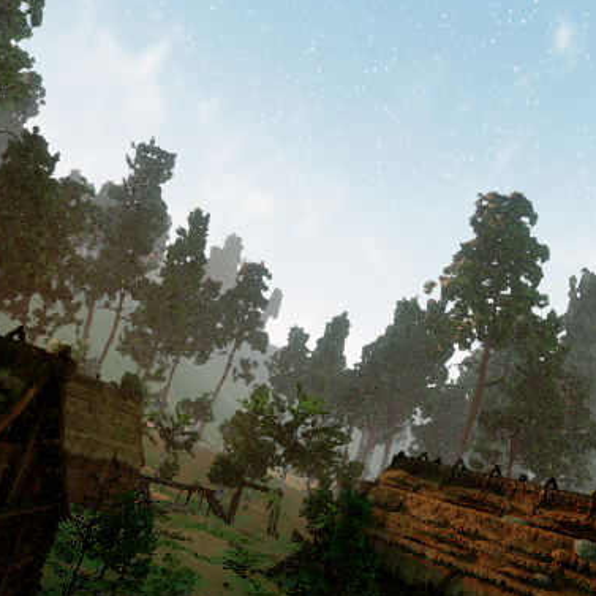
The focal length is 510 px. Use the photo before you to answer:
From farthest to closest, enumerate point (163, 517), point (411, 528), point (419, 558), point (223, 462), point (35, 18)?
point (35, 18), point (223, 462), point (163, 517), point (411, 528), point (419, 558)

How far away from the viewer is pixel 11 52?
59328mm

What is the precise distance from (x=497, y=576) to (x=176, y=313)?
5993cm

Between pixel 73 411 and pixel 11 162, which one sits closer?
pixel 73 411

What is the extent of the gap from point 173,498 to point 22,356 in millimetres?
31828

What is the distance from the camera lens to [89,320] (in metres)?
73.1

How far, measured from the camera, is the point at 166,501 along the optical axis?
125ft

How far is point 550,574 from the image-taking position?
54.8 feet

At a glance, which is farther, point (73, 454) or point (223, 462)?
point (223, 462)

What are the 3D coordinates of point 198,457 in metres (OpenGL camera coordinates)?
(-13.26, -21.12, -64.14)

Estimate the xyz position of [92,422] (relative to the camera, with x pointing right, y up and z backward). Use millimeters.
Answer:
(-13360, -8126, -31217)

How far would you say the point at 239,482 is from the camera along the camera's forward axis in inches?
1689

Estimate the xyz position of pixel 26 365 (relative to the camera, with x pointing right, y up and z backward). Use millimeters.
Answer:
(-6757, -1701, -11939)

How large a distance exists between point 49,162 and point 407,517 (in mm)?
52882

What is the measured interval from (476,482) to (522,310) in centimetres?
5493

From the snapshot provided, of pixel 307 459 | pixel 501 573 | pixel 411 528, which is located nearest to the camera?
pixel 501 573

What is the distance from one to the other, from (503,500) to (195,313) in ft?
201

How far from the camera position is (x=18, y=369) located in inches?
465

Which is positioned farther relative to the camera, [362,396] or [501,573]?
[362,396]

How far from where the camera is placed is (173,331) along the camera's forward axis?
7440 centimetres

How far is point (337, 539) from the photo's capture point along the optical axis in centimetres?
1844

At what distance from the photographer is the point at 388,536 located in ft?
66.8

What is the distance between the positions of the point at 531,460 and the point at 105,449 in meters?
60.7
